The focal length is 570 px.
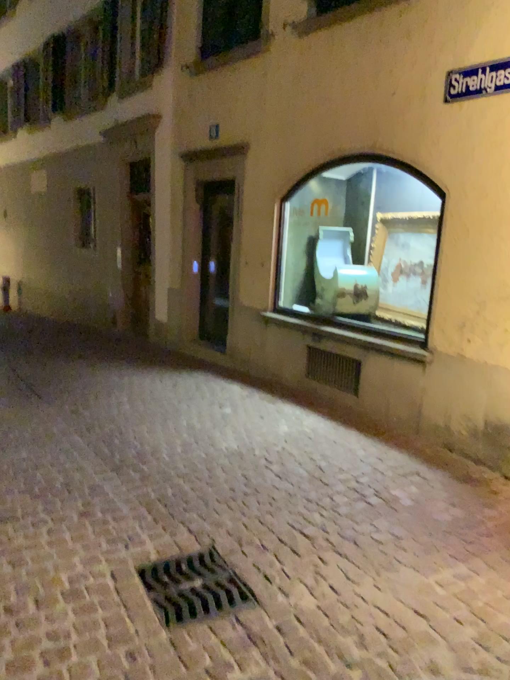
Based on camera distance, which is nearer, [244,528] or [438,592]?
[438,592]

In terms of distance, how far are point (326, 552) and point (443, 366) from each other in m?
1.85

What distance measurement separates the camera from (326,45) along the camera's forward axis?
4754 mm

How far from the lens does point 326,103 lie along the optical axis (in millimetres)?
4777

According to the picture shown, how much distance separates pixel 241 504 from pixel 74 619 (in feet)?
3.93

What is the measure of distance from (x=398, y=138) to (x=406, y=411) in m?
2.06

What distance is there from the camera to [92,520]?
2945 mm

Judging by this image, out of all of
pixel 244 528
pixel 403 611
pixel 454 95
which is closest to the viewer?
pixel 403 611

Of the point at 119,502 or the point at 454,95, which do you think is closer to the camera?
the point at 119,502

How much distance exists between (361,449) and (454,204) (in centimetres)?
182

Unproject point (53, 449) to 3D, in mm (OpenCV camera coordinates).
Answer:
(-1403, 813, 3955)

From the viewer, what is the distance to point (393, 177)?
4.95 m

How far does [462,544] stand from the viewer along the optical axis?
278 centimetres

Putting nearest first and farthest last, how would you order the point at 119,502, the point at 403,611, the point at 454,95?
the point at 403,611 → the point at 119,502 → the point at 454,95

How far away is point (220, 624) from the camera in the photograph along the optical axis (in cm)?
217

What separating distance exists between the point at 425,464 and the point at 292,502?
1.13 m

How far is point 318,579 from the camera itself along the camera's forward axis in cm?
246

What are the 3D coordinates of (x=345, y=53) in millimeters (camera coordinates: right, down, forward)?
(744, -2277, 4617)

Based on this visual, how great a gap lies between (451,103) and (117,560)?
3.49m

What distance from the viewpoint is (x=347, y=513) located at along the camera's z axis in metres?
3.10

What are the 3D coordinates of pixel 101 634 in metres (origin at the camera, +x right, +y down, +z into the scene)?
(-0.56, 1.11, 2.07)

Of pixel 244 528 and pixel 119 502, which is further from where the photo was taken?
pixel 119 502

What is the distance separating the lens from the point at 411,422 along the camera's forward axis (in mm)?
4266
